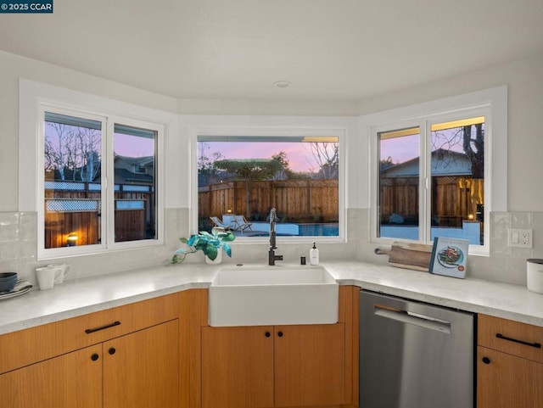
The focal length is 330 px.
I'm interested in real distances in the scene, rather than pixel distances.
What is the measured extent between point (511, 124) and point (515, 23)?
0.69m

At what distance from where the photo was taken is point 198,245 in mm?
2572

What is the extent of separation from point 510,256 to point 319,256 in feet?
4.38

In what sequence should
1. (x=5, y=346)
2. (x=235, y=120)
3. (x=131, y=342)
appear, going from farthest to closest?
(x=235, y=120)
(x=131, y=342)
(x=5, y=346)

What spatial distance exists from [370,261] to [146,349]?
1802 millimetres

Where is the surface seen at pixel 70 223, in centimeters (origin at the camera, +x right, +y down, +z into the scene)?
(-138, 13, 224)

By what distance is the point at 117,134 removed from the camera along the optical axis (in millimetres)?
2477

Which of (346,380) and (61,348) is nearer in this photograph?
(61,348)

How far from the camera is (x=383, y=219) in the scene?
9.11ft

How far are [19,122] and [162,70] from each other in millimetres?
890

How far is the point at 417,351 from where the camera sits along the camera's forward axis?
6.11 feet

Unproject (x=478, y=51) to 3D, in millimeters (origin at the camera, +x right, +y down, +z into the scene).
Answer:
(1185, -876, 1872)

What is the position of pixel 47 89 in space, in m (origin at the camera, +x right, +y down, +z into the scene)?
(-1.40, -0.71, 2.03)

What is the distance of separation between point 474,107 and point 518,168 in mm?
502

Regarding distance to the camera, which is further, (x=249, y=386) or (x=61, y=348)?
(x=249, y=386)

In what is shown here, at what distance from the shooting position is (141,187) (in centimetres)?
262

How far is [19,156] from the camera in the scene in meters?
1.93

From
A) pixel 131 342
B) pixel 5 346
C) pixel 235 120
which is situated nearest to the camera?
pixel 5 346

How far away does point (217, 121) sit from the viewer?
2742 millimetres

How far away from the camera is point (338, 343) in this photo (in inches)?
83.6

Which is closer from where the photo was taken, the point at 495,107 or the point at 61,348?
the point at 61,348

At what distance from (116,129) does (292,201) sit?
1521 mm

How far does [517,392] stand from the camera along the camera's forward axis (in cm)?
153
